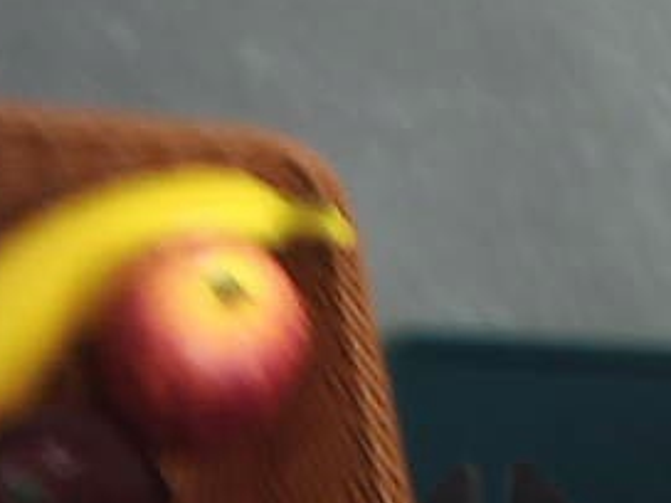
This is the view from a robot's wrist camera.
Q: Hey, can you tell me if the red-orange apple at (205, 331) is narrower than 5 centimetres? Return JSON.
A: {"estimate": false}
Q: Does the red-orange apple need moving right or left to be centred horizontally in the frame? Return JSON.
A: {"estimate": "right"}
